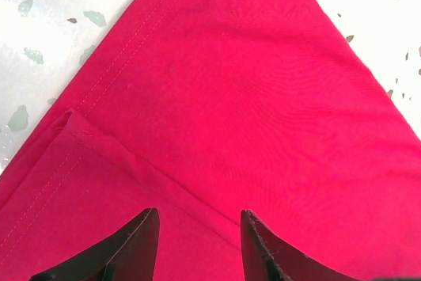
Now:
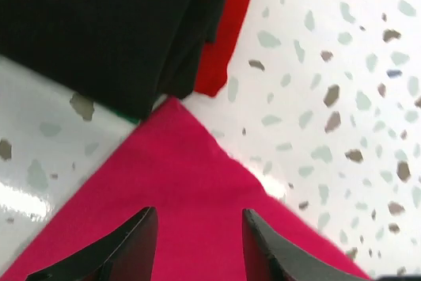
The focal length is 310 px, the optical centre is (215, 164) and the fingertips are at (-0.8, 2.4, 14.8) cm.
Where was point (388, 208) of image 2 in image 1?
[418, 52]
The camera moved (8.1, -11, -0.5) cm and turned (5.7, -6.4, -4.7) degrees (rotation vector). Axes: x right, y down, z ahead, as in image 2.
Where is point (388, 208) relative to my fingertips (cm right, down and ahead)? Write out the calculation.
In image 1: (418, 52)
Lens distortion: small
Corrected for the turn = (418, 52) rotated by (-5.7, 6.4, 4.7) degrees = (473, 97)
Shift in y = 97 - 208 = -111 px
Pixels from centre = 97 - 164 = -67 px
Depth = (focal length * move down - pixels from centre * move ahead) / shift = (310 * (-11) - (-67) * (-0.5)) / (-111) = (-3410 - 33.5) / (-111) = -3443.5 / (-111) = 31.0 cm
Right of the camera ≈ 17.5 cm
Down from the camera ≈ 4.5 cm
From the fingertips = (right, down, depth) - fingertips = (17.5, 4.5, 31.0) - (-0.8, 2.4, 14.8) = (18.3, 2.1, 16.2) cm
Between the fingers? no
